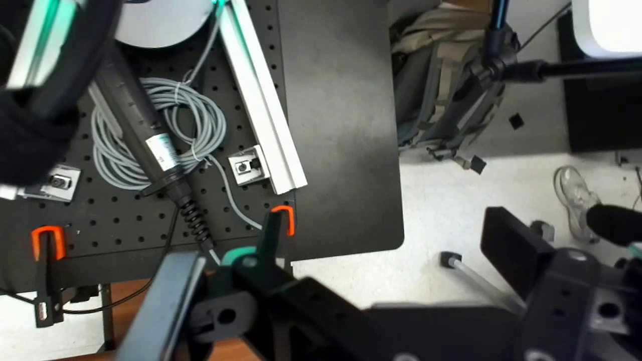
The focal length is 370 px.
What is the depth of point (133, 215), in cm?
43.9
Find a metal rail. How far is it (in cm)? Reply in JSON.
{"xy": [266, 110], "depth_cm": 43.9}
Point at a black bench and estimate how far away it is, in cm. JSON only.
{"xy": [345, 126], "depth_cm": 50.6}
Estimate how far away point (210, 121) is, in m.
0.429
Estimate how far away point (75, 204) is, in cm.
42.7
